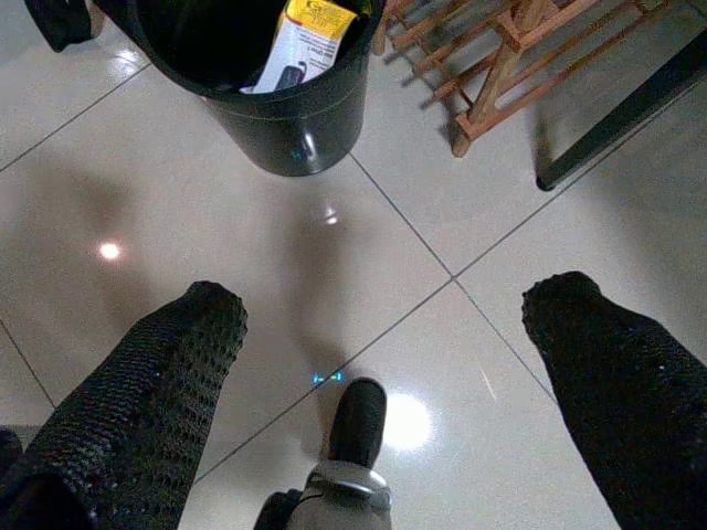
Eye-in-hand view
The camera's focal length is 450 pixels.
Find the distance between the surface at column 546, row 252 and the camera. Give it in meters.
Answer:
roughly 0.623 meters
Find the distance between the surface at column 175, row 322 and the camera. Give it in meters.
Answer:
roughly 0.077 meters
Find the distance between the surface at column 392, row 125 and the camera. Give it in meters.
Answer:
roughly 0.667 meters
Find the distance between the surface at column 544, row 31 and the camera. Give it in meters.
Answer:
roughly 0.397 meters
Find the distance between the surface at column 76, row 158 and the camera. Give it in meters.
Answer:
roughly 0.687 meters
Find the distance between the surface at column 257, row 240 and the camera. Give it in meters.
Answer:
roughly 0.655 meters
